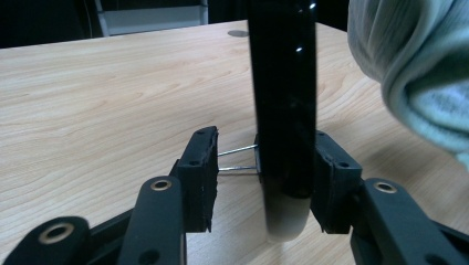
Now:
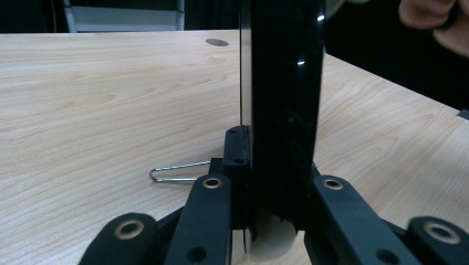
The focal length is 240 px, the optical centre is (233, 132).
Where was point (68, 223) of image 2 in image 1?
[106, 208]
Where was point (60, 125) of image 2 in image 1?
[96, 122]
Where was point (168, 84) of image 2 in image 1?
[192, 78]
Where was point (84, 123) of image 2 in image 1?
[117, 119]
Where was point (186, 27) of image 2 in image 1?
[210, 20]
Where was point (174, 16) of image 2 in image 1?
[198, 10]
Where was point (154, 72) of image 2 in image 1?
[178, 68]
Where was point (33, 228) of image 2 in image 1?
[79, 212]
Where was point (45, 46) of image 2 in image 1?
[82, 52]
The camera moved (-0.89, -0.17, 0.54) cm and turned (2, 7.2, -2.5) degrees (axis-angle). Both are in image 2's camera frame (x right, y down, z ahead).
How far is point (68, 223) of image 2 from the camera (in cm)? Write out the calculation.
In image 1: (106, 208)
Lens distortion: small
With the camera's turn undone = (106, 208) rotated by (-2, -7.2, 2.5) degrees = (59, 217)
Parallax in x = 59 - 68 = -9 px, too small to triangulate
Depth by eye ≈ 15.2 cm
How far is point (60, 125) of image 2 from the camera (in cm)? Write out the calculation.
In image 1: (96, 122)
Lens distortion: small
With the camera's turn undone = (96, 122) rotated by (-2, -7.2, 2.5) degrees = (53, 123)
Parallax in x = 53 - 60 = -7 px, too small to triangulate
Depth by eye ≈ 22.3 cm
